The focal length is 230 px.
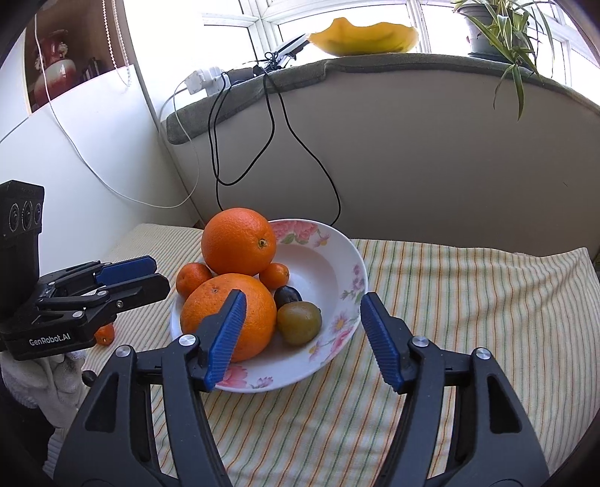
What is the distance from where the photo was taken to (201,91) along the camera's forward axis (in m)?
0.472

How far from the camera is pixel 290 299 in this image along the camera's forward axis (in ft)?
0.579

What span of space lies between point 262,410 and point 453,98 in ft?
1.392

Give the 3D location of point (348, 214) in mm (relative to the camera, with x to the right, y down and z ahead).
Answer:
(94, -45, 451)

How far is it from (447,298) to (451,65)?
1.008 ft

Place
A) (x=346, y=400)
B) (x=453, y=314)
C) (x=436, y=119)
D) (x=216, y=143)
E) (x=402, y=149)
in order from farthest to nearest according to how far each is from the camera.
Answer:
(x=216, y=143) > (x=402, y=149) > (x=436, y=119) > (x=453, y=314) > (x=346, y=400)

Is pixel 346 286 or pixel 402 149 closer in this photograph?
pixel 346 286

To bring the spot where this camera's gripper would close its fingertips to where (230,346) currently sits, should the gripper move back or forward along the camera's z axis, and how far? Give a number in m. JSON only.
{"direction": "back", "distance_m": 0.042}

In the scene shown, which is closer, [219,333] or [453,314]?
[219,333]

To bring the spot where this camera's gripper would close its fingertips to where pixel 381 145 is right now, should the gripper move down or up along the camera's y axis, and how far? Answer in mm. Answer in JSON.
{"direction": "up", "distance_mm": 184}

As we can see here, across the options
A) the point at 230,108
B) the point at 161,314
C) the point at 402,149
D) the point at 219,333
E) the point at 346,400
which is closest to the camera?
the point at 219,333

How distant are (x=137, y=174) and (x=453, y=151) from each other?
66.2 cm

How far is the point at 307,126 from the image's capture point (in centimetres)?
35.7

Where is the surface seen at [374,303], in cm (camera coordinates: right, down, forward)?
(3.3, 3.0, 9.9)

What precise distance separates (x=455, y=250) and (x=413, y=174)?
0.653 ft

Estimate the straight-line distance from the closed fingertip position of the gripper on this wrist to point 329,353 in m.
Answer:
0.038

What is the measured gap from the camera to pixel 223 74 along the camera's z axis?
38.8cm

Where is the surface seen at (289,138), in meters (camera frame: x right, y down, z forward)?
(-0.021, -0.176, 0.383)

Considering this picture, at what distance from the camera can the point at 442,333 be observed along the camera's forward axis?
0.463 ft

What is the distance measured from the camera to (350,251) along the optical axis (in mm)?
192

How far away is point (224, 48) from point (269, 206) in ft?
2.518

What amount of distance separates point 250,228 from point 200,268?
0.199 ft

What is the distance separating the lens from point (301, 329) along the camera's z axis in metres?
0.149

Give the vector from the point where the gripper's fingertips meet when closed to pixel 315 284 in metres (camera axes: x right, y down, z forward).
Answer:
(0.011, 0.006, 0.073)

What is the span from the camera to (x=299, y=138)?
1.239 feet

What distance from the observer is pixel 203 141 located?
0.445 metres

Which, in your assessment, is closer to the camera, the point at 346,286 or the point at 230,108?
the point at 346,286
